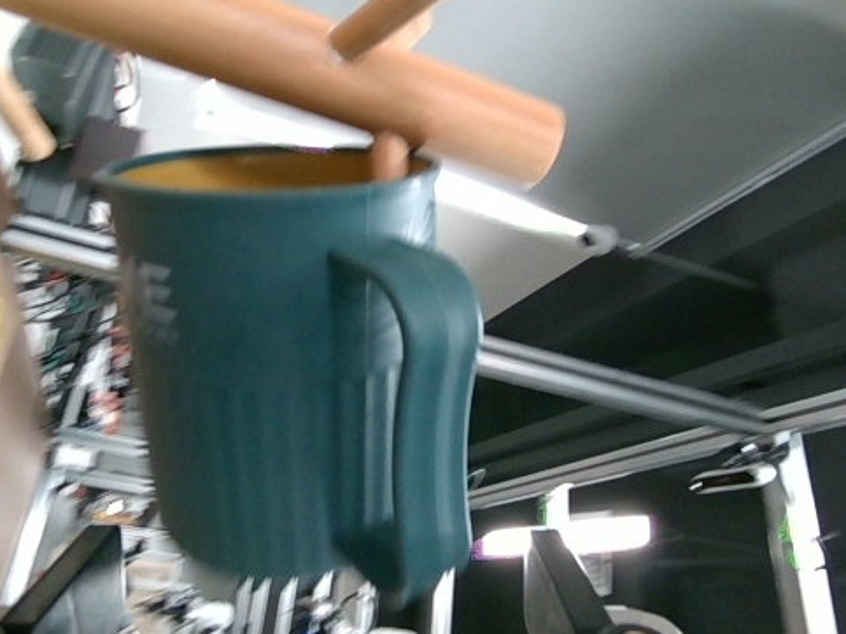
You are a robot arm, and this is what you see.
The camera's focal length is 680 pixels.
### From the wrist cam's point of view, where is the mug relative to the gripper's aim, horizontally and vertically (cm)?
left: 0.4 cm; up: 5.2 cm

